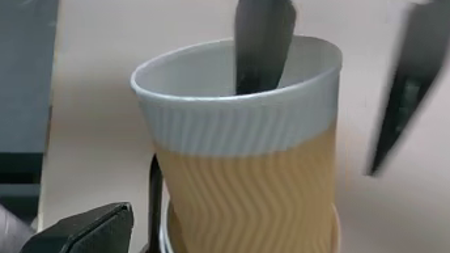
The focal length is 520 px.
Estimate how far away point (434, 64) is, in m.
0.170
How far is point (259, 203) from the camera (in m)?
0.170
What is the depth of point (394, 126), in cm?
18.8
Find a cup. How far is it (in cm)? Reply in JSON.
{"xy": [245, 160], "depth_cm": 16.0}
